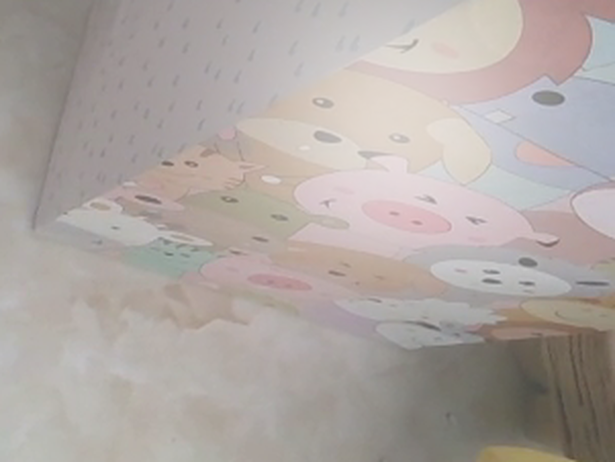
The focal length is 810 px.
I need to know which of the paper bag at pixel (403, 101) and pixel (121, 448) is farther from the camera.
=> Pixel (121, 448)
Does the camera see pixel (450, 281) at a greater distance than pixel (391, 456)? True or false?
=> False
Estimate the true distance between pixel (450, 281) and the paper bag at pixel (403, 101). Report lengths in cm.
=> 13.8 centimeters
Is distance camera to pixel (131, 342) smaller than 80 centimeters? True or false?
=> True
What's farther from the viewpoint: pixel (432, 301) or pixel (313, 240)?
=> Pixel (432, 301)
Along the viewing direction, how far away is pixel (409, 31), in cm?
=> 14.1 centimeters
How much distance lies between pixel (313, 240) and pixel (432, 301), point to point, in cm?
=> 7.6 centimeters
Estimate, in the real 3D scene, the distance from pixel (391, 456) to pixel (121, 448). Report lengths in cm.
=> 14.5 centimeters
